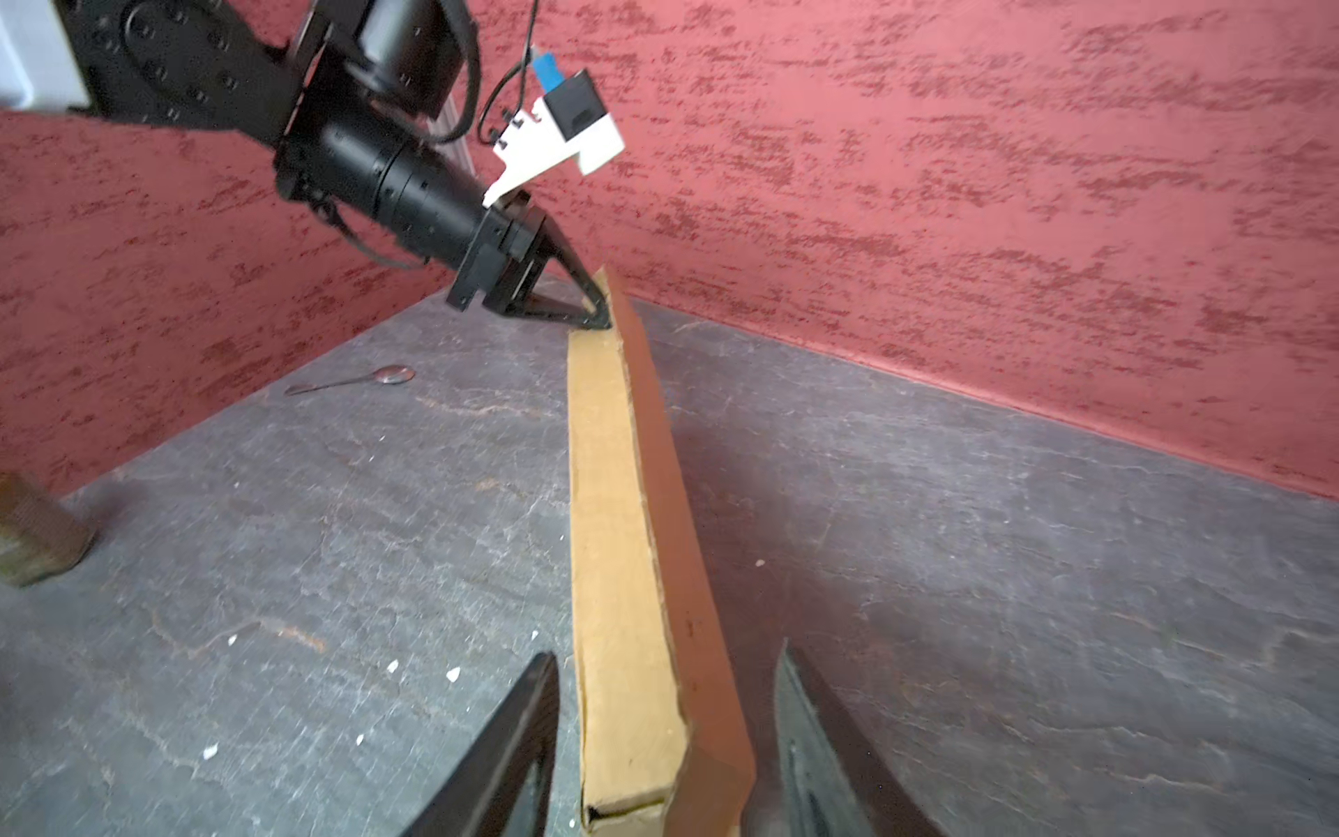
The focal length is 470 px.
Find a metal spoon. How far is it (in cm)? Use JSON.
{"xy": [392, 373], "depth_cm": 61.9}
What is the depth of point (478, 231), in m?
0.267
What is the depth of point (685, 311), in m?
0.703
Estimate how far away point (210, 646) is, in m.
0.370
